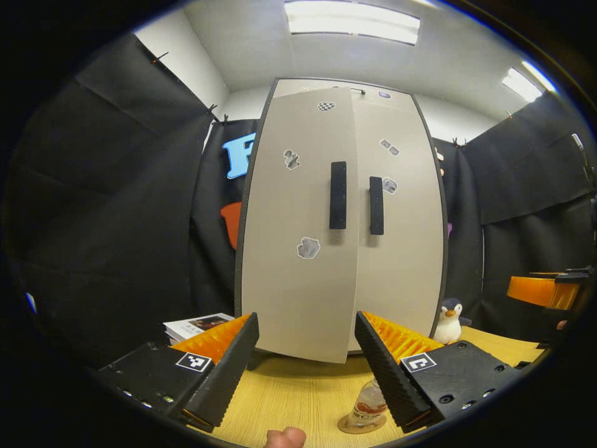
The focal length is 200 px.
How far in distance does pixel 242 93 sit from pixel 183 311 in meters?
2.307

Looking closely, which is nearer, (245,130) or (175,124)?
(175,124)

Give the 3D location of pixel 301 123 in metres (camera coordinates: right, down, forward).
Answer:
(0.005, -0.273, 0.421)

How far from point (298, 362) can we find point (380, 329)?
1.890 ft

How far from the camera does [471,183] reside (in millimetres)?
864

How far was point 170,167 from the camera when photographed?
77.0 centimetres

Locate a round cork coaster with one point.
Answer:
(344, 425)

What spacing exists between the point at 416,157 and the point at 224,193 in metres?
0.919

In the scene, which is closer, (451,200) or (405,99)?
(405,99)

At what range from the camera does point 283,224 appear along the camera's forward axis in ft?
1.273

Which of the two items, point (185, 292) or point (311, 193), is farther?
point (185, 292)

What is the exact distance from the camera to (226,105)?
1.674m

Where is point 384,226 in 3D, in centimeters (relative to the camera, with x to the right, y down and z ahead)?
(17.8, 0.6, 38.7)

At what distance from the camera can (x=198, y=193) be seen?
0.966m

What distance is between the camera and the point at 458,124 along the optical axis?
48.30 inches

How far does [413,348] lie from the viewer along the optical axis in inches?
2.95

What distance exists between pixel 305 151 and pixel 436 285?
0.466m

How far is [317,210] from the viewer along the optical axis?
36.6 cm
